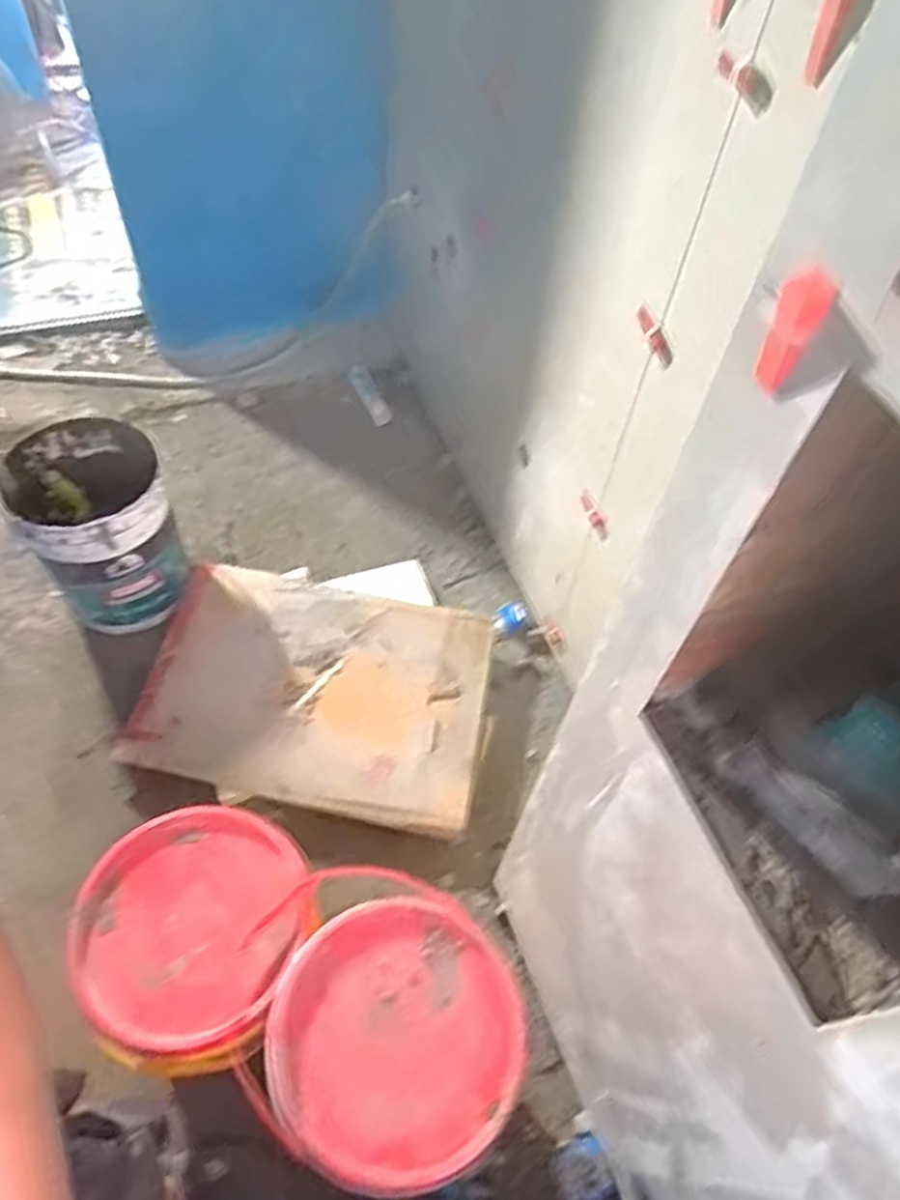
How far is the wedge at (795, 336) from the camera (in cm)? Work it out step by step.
Edges: (824, 270), (756, 382)
Physical span: about 6.9 cm
Apparent span = sqrt((824 - 756)^2 + (382 - 270)^2) = 131 px
Focal length: about 760 px
Depth = focal length * physical span / apparent span = 760 * 6.9 / 131 = 40.0 cm
